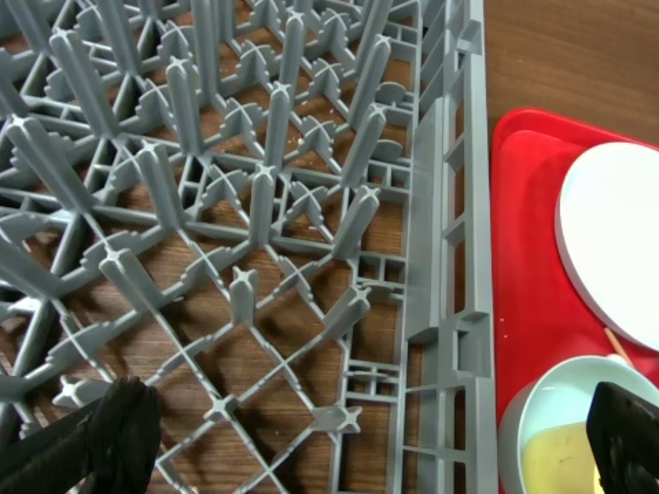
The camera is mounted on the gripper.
<question>So how far is pixel (206, 375) from pixel (181, 139)?
a. 18.1 inches
b. 5.6 inches
c. 10.0 inches</question>
<answer>b. 5.6 inches</answer>
<question>What's the camera depth reading for pixel (312, 28)?
a. 13.9 inches
b. 8.1 inches</question>
<answer>a. 13.9 inches</answer>
<question>Camera-to-pixel (206, 375) range?
a. 16.3 inches
b. 25.6 inches
c. 10.4 inches</question>
<answer>c. 10.4 inches</answer>
<question>For this image, is the camera closer to pixel (640, 85) or not, when compared with pixel (131, 33)?
a. Yes
b. No</question>
<answer>b. No</answer>
